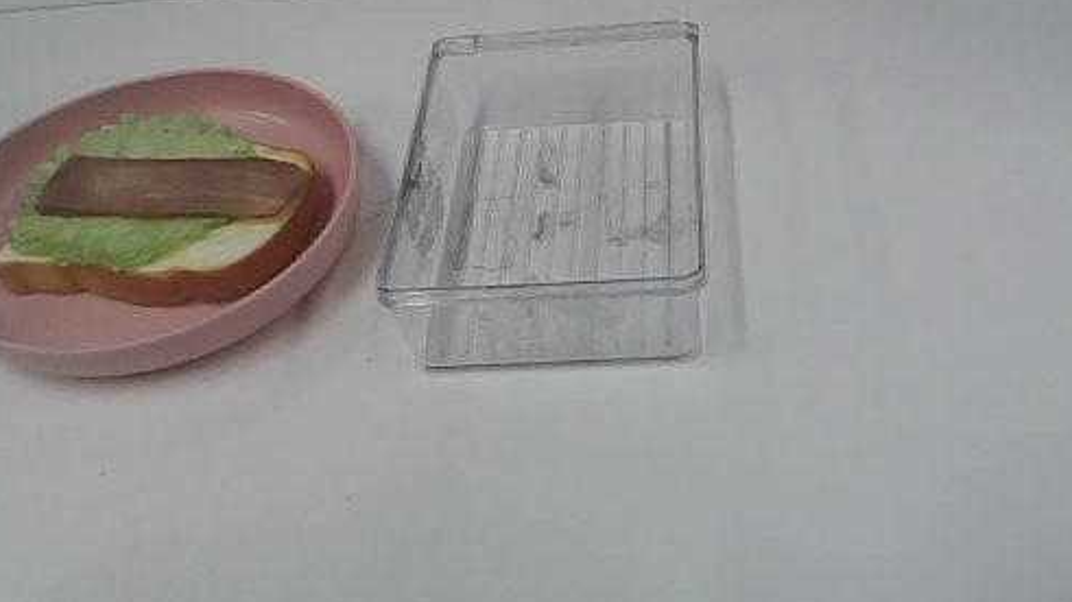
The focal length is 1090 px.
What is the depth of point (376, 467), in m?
0.436
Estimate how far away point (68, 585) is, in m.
0.414
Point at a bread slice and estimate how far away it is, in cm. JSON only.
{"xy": [239, 256], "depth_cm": 48.7}
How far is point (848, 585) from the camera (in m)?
0.380
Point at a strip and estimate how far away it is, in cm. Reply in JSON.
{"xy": [243, 186], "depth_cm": 51.0}
